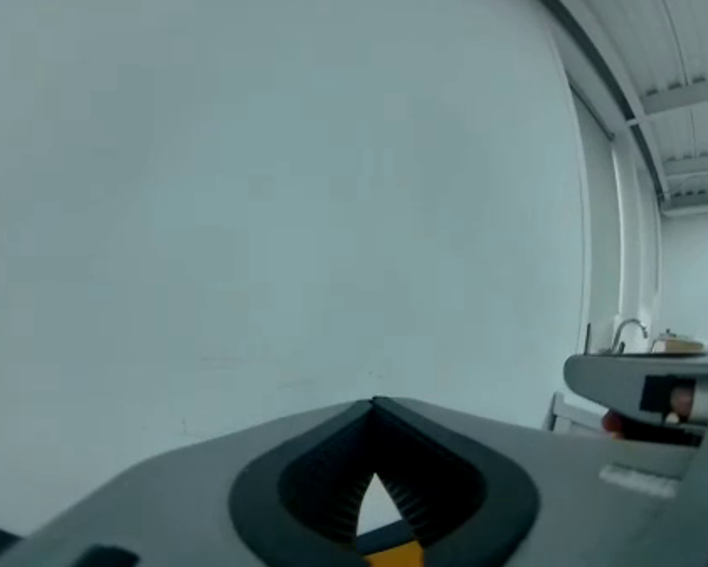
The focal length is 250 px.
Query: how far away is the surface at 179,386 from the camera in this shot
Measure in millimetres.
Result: 277 millimetres
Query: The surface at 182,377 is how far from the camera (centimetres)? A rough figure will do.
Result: 28 centimetres
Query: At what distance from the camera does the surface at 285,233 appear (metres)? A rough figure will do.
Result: 0.32 metres
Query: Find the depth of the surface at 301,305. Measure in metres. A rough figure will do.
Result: 0.34 metres
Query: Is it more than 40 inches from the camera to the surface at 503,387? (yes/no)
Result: no
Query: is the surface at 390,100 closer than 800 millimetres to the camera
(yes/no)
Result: yes
